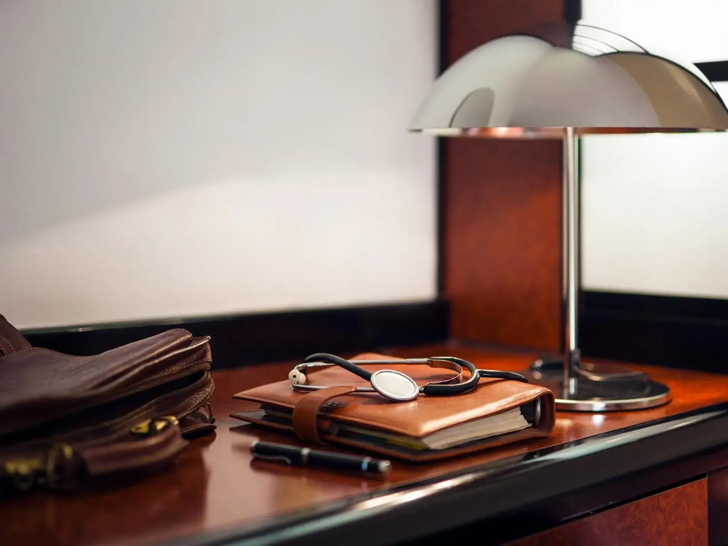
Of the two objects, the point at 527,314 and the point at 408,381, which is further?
the point at 527,314

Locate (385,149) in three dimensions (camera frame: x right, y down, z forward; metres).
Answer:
(0.04, -0.24, 1.65)

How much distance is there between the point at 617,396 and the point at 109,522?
27.8 inches

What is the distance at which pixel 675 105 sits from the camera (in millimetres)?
1029

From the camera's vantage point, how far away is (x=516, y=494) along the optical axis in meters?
0.84

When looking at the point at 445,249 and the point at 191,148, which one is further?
the point at 445,249

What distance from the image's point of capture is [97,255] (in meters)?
1.31

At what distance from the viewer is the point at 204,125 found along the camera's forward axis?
1.41 meters

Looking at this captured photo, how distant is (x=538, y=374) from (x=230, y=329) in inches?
20.1

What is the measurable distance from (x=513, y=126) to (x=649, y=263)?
57cm

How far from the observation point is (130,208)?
134 centimetres

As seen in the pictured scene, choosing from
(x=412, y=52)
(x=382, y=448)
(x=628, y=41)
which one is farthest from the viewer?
(x=412, y=52)

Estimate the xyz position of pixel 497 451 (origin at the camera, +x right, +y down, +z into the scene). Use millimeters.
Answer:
(144, 192, 907)

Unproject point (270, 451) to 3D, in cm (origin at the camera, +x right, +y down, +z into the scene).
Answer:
(-10, 19, 89)

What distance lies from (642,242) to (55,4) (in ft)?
3.37

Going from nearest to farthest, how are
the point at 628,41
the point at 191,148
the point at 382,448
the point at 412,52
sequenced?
the point at 382,448 → the point at 628,41 → the point at 191,148 → the point at 412,52

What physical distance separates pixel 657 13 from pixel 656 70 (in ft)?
1.49

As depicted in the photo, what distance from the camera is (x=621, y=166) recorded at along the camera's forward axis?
4.92ft

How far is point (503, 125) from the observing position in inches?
40.5

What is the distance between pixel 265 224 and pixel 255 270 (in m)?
0.08

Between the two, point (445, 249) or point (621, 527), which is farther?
point (445, 249)

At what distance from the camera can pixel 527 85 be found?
3.41 feet

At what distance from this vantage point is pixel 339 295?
62.9 inches
